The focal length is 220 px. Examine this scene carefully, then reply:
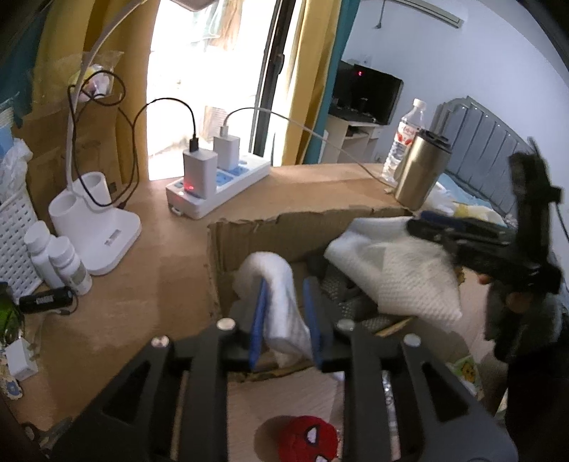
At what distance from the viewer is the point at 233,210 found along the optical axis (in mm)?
307

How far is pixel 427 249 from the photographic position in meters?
0.17

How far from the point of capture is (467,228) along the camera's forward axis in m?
0.18

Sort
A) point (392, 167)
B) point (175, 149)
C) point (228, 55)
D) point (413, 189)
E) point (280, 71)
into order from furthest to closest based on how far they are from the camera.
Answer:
1. point (175, 149)
2. point (228, 55)
3. point (280, 71)
4. point (392, 167)
5. point (413, 189)

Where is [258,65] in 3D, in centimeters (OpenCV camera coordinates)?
(-13.7, -91.9, 96.1)

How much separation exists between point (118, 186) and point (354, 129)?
4.845ft

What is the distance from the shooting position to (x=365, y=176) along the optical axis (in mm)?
488

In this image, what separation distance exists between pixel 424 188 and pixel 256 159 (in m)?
0.34

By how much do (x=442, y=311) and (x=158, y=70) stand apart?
1.92m

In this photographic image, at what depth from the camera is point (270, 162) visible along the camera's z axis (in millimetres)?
388

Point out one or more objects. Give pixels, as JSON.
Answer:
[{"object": "red Spider-Man plush", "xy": [309, 441]}]

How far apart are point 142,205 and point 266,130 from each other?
107.1 cm

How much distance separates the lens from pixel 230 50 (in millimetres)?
1069

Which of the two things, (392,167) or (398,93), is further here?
(398,93)

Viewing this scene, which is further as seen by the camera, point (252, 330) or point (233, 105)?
point (233, 105)

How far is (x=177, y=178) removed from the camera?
1.114 ft

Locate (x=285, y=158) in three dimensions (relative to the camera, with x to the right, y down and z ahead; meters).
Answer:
(0.012, -0.343, 1.009)

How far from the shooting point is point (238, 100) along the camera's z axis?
4.434 ft
